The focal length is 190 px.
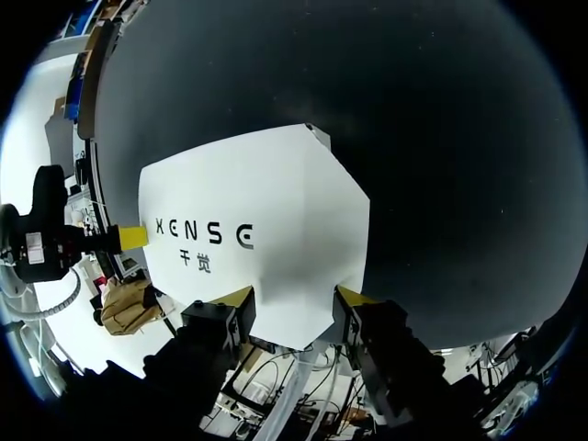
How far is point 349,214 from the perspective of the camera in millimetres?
104

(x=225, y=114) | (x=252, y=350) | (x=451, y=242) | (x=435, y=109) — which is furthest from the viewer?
(x=252, y=350)

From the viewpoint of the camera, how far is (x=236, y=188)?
4.49 inches

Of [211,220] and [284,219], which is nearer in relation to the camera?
[284,219]

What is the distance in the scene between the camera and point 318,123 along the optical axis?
0.122 meters

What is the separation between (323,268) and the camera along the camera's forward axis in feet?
0.357

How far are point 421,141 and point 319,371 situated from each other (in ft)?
4.453

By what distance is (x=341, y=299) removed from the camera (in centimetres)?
9.6

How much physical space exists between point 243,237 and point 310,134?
0.237 feet

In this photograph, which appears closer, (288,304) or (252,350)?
(288,304)

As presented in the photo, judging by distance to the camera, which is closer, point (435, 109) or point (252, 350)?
point (435, 109)

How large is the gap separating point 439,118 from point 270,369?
2123 mm

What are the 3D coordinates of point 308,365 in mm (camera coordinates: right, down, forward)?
(63, 757, 808)

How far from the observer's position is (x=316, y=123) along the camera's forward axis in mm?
122

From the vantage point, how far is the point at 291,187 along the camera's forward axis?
0.101 metres

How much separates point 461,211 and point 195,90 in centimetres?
26.2

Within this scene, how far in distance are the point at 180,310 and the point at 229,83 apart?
9.813 ft

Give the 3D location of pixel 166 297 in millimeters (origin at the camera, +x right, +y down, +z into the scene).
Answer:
(-1923, 1134, 2243)

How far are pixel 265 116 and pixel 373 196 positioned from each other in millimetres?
101

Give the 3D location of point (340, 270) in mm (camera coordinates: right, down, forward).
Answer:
(26, 30, 111)

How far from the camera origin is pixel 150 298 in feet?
5.328

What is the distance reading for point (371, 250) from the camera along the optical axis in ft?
0.453

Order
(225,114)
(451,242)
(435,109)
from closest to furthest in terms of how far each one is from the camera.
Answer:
(435,109), (451,242), (225,114)
